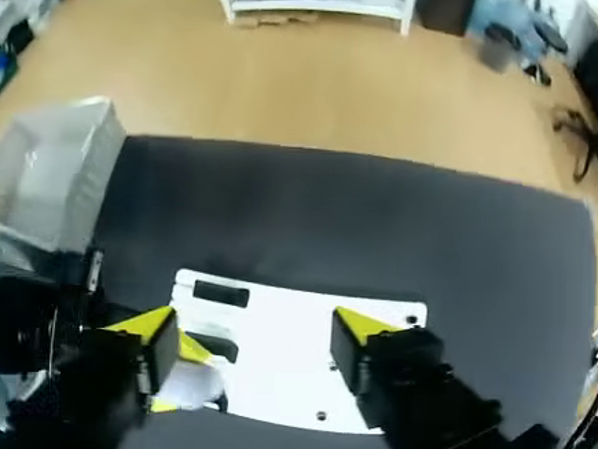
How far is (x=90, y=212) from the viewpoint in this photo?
0.35 meters

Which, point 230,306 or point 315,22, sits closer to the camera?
point 230,306

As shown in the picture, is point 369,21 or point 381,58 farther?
point 369,21

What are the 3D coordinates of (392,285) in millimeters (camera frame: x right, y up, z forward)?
(109, -71, 321)

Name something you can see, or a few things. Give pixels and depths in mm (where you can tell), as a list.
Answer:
- case (194, 390)
- board (294, 350): 299 mm

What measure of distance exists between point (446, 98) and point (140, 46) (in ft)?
6.52

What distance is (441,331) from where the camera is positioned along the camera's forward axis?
0.30 meters

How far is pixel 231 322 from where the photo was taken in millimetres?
311

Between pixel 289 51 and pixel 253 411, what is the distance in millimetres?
1649

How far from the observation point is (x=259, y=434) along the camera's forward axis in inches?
10.75

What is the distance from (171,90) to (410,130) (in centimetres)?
127.7

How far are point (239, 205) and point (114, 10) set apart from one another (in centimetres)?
296.6

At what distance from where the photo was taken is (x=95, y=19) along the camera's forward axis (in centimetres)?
178.6

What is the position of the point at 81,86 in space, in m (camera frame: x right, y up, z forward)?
(-1.523, 0.982, 1.470)

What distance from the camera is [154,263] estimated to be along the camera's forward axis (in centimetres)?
34.3

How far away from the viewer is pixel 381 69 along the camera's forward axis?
4.489 feet

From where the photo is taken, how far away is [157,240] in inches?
13.90

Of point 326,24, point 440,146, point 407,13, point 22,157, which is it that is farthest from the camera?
point 326,24
